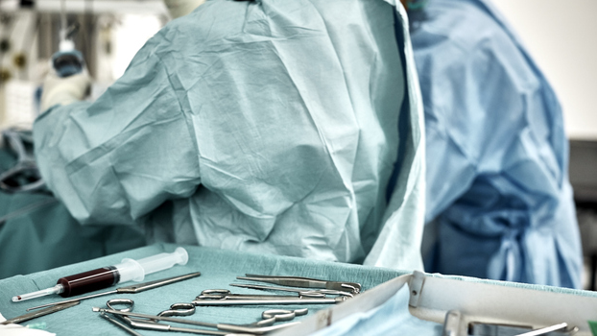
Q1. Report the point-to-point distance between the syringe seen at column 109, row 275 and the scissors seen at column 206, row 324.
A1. about 15.9 cm

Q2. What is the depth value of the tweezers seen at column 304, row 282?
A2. about 80.8 cm

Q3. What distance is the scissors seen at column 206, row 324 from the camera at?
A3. about 68.7 cm

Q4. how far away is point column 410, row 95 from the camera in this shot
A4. about 98.2 cm

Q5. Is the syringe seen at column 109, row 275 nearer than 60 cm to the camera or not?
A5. nope

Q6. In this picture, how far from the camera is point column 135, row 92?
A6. about 92.7 cm

